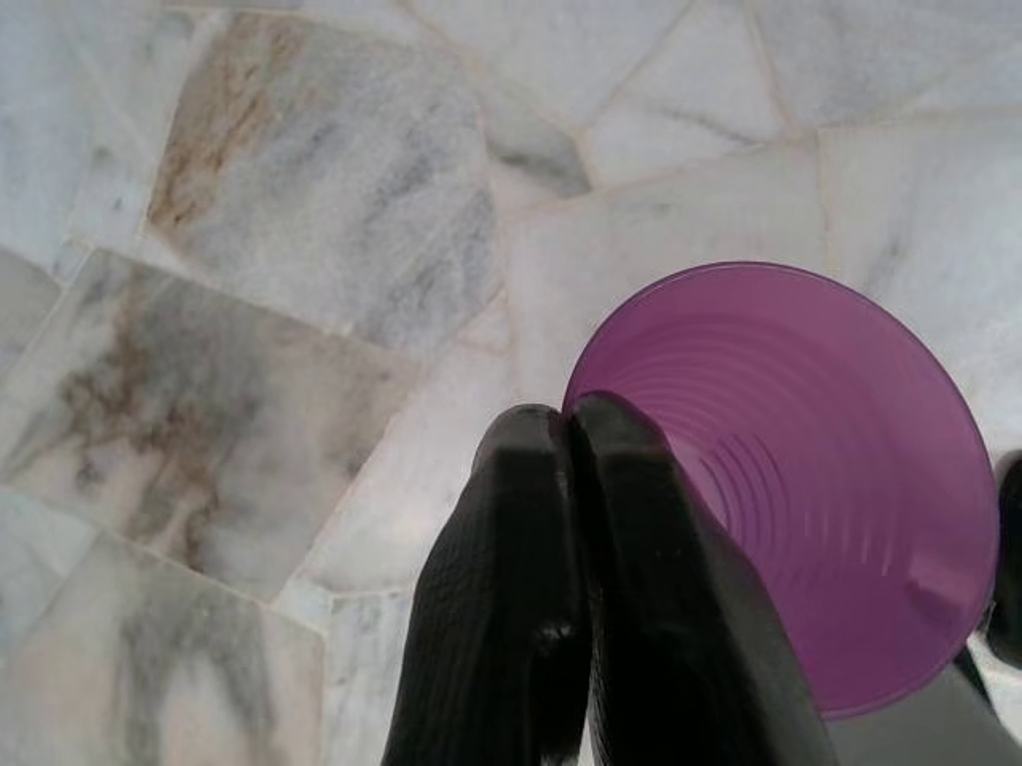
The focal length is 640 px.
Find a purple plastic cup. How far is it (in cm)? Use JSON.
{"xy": [821, 431], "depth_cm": 13.9}
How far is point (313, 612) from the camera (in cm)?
73.1
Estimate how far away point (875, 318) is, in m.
0.125
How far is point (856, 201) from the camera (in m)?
0.626
